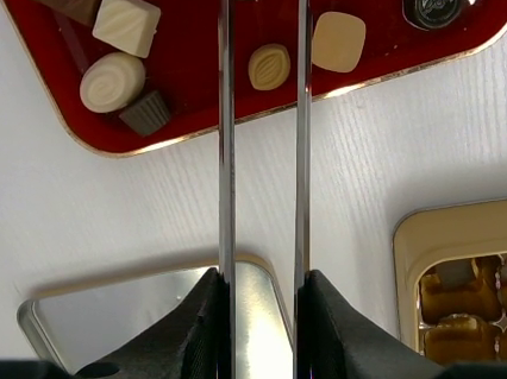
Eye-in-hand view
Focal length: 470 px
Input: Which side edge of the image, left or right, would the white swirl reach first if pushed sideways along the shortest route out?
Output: left
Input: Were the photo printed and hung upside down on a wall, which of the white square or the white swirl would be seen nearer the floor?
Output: the white square
